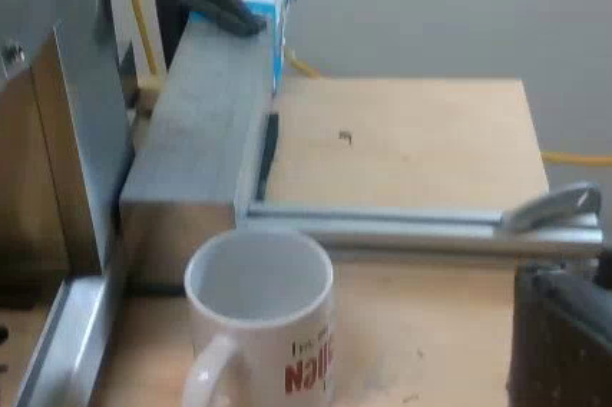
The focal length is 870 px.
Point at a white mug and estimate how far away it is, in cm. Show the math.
Pixel: (260, 287)
Endpoints: (194, 347), (333, 347)
Size in the image = 333 - 194 = 139 px
True size: about 7.7 cm
Depth = focal length * true size / size in the image = 870 * 7.7 / 139 = 48.2 cm
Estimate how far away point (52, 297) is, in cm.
52.7
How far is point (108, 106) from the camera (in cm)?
56.1
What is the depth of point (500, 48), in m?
1.224
